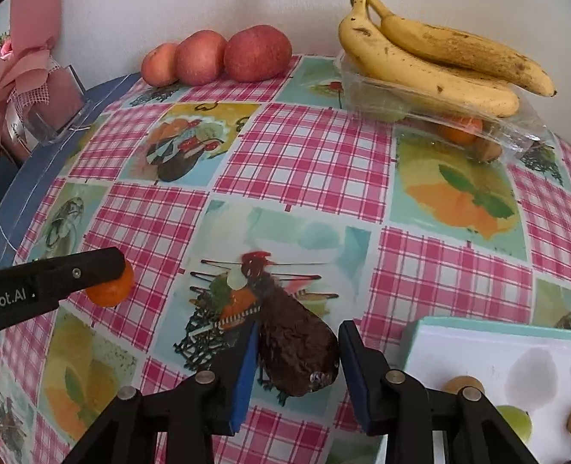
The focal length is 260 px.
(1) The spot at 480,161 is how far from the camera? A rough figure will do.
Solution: 180mm
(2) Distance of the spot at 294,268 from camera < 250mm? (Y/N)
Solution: Y
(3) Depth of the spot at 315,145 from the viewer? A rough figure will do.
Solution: 200mm
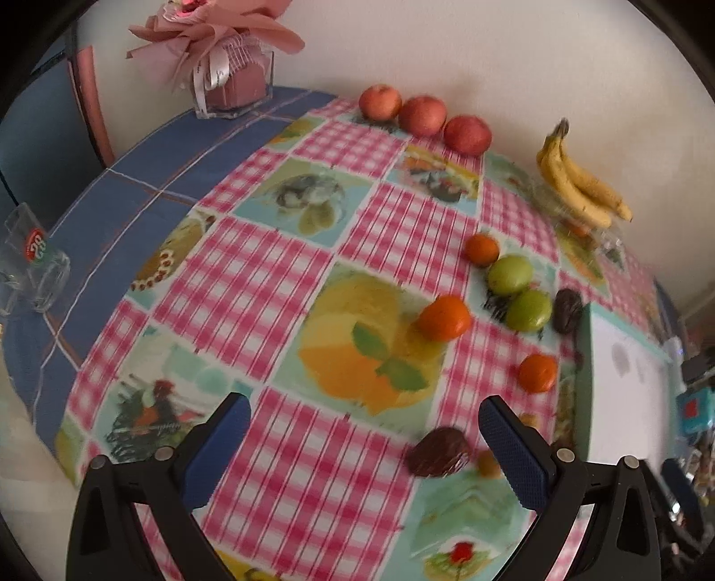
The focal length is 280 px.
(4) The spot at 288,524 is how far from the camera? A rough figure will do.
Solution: 135mm
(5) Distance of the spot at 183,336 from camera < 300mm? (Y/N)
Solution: Y
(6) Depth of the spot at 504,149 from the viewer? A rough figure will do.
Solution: 392mm
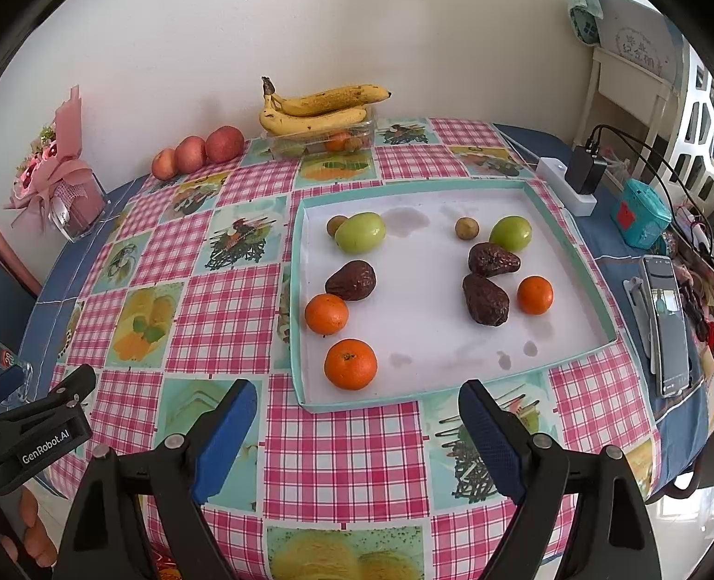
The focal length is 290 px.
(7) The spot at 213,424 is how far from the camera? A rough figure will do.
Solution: 74mm
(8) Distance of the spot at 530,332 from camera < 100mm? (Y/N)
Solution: N
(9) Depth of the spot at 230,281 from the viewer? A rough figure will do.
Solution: 294mm
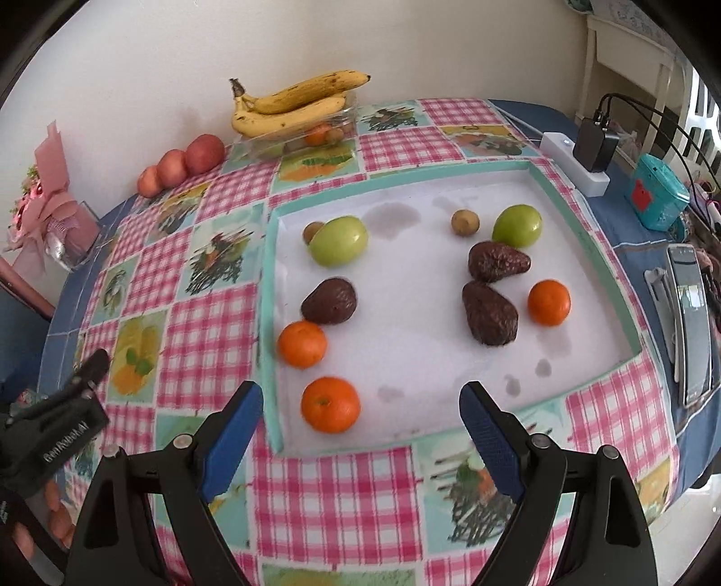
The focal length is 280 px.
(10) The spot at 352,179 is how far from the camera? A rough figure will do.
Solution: 294mm
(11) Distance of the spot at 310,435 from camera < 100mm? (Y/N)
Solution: N
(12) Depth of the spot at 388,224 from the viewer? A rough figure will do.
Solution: 256mm
